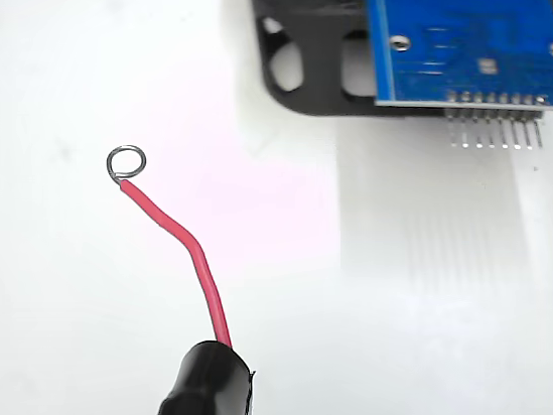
Compute the depth of the board seen at column 467, row 27 in camera coordinates. Report lengths in inches. Roughly is fine. Number only. 11
how far away is the spot at pixel column 340, row 118 from the camera in this shot
Report lengths in inches. Roughly is fine. Number only. 14
What's the z-distance of the spot at pixel column 172, row 326 from the camera, in inches? Roughly is fine. Number only. 12
depth check: the spot at pixel column 357, row 95 beyond the spot at pixel column 115, row 352? (yes/no) yes
So how far away from us is the spot at pixel column 70, row 76 in this picture, in inches? Roughly is fine. Number only. 16
